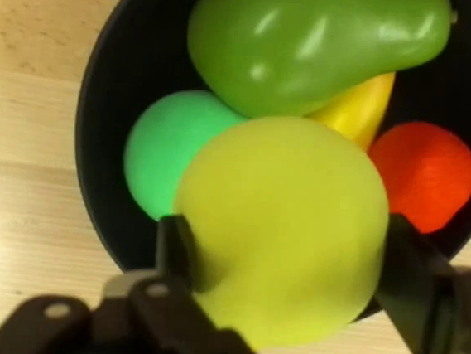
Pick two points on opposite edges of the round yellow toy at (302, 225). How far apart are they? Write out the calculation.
Physical size ≈ 5.0 cm
Endpoints: (196, 252), (386, 204)
Size in pixels = √((386 − 196)² + (252 − 204)²) = 196 px
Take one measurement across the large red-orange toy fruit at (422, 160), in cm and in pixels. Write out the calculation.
Physical size ≈ 4.6 cm
Endpoints: (408, 122), (446, 223)
Size in pixels = √((446 − 408)² + (223 − 122)²) = 108 px
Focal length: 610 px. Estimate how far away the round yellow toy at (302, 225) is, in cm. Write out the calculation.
Depth = focal length × physical size / size in pixels = 610 × 5.0 / 196 = 15.6 cm
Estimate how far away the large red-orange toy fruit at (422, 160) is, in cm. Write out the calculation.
Depth = focal length × physical size / size in pixels = 610 × 4.6 / 108 = 26.0 cm
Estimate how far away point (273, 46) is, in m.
0.216
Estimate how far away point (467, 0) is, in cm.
21.6
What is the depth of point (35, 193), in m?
0.304
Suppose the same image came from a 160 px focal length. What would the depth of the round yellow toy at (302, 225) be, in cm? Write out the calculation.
Depth = focal length × physical size / size in pixels = 160 × 5.0 / 196 = 4.1 cm
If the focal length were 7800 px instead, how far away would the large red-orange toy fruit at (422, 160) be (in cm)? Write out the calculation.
Depth = focal length × physical size / size in pixels = 7800 × 4.6 / 108 = 332.2 cm
